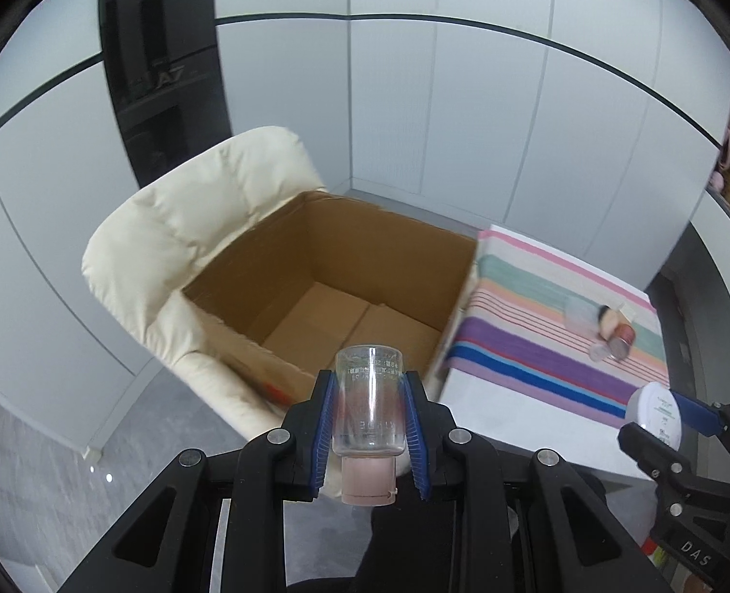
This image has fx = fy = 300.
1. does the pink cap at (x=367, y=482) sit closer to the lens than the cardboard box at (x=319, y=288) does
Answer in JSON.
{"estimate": true}
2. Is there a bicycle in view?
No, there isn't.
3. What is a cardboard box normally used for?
Storing or carrying things.
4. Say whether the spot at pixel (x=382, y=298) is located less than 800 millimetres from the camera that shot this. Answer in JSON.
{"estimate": true}
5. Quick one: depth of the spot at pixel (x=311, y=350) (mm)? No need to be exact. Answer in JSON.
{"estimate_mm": 512}
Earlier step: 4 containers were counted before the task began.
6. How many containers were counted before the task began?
4 containers were counted before the task began.
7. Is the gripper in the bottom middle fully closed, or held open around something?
Held open around a clear container.
